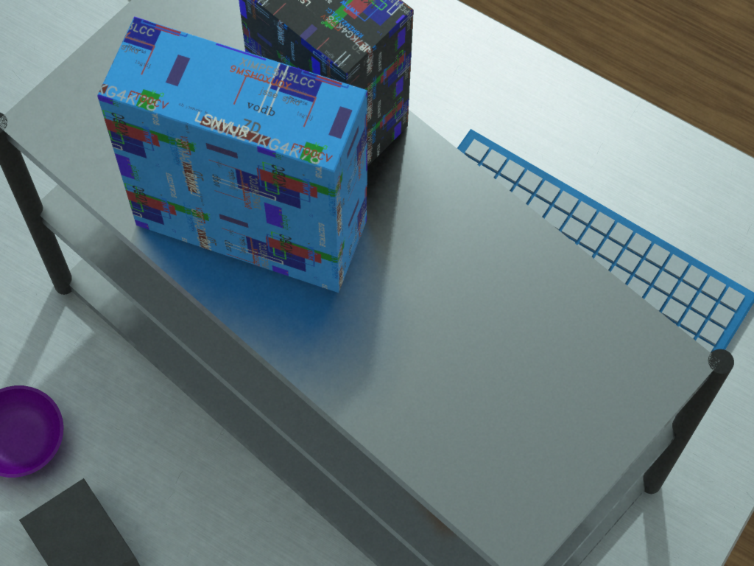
Question: Pick the farther one: the box @ column 238, row 152 or the bowl @ column 27, row 430. Answer in a sentence.
Answer: Comparing the box @ column 238, row 152 with the bowl @ column 27, row 430, the object at greater depth is the bowl.

Question: Depth of the point at column 178, row 383 from the viewer (feet)? Round it. Answer in a sentence.
Answer: Looking through the camera, the point at column 178, row 383 is about 5 feet away.

Question: distance between the box @ column 238, row 152 and the bowl @ column 27, row 430 (feet)? Round it. Reply in plain English.
Answer: Straight-line distance, the box @ column 238, row 152 to the bowl @ column 27, row 430: 2 feet.

Question: Distance from camera to the point at column 284, row 452: does it exceed 2 feet?
Answer: yes

Question: How far into the scene is the point at column 612, row 446, counting from the camera (feet)? Round it. Answer in a sentence.
Answer: The point at column 612, row 446 appears at a camera distance of 4 feet.

Question: quick q: the point at column 638, row 286 under 8.1 feet from the cam?
Answer: yes

Question: Depth estimate for the point at column 645, row 248, please. Measure in feet. Round it. Answer in a sentence.
Answer: The distance from the camera to the point at column 645, row 248 is 5 feet.

Question: Work out how far the point at column 649, row 504 is from the camera's viewpoint. Measure in feet. Round it. Answer in a sentence.
Answer: From the lens, the point at column 649, row 504 is about 5 feet away.

